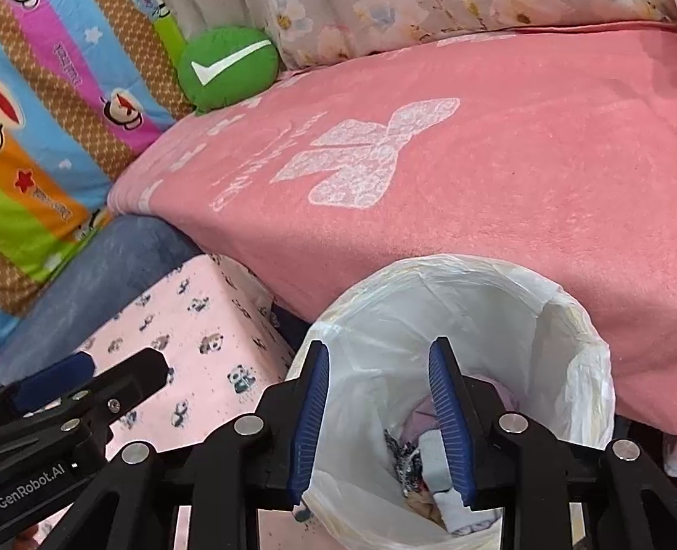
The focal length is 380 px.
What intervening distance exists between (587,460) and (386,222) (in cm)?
32.6

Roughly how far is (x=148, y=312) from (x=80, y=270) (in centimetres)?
54.4

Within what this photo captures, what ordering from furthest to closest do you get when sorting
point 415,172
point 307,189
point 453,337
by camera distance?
point 307,189 → point 415,172 → point 453,337

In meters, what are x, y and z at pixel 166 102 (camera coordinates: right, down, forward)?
(-0.594, -0.567, 1.101)

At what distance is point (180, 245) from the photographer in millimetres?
850

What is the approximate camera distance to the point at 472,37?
2.396 feet

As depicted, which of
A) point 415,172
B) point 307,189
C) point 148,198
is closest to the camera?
point 415,172

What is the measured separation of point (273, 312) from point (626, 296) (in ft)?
1.844

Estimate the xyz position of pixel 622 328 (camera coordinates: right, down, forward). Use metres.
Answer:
(0.220, 0.045, 0.237)

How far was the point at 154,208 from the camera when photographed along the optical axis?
31.51 inches

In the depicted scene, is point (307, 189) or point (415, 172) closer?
point (415, 172)

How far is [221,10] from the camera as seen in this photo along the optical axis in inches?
40.42

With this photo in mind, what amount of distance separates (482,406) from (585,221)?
264mm

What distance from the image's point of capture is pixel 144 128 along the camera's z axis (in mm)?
1062

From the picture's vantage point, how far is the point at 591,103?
0.370 m

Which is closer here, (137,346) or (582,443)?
(582,443)

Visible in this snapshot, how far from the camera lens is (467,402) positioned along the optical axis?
8.7cm

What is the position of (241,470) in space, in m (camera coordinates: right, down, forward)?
(-0.021, 0.040, 0.070)

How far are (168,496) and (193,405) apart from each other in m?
0.329

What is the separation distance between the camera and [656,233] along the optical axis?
22.8 cm

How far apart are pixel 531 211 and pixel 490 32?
682mm

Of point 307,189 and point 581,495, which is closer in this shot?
point 581,495

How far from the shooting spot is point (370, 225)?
388 millimetres
